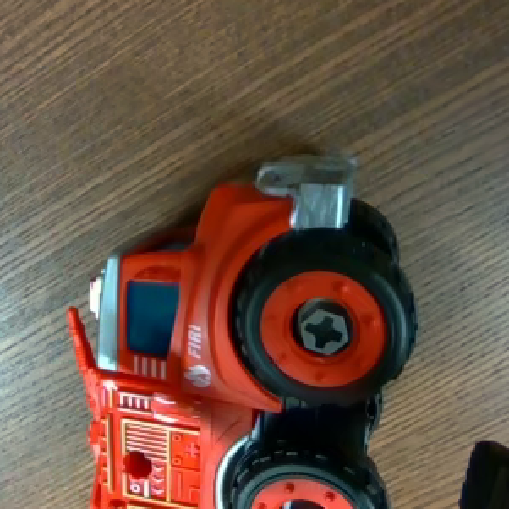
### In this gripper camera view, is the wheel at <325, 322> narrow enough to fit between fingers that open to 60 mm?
Yep

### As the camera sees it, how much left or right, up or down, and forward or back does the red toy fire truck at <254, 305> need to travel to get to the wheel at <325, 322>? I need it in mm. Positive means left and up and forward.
-12, -3, -4

